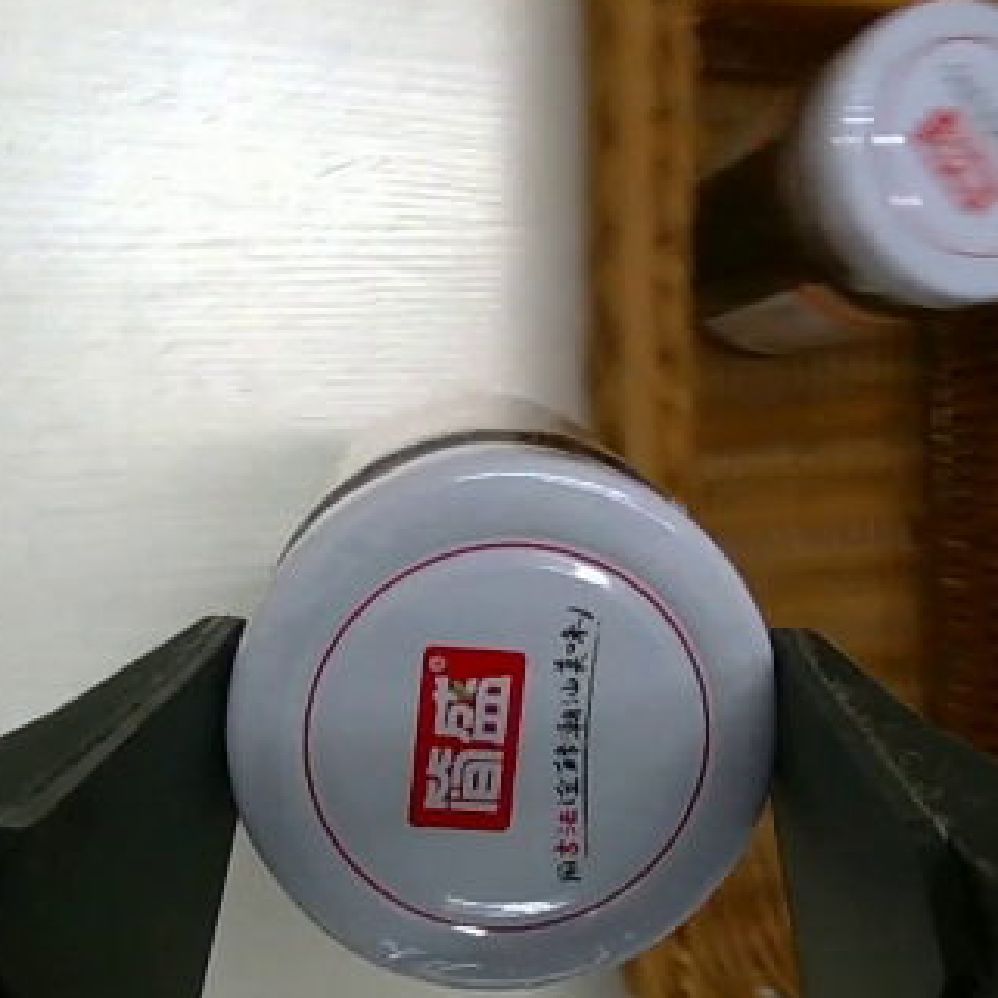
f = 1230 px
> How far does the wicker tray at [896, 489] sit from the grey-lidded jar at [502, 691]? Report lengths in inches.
around 9.6in
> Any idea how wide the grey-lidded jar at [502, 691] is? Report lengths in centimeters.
around 6.0cm
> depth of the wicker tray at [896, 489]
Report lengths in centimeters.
around 34.8cm
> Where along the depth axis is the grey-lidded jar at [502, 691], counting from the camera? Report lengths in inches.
around 5.1in
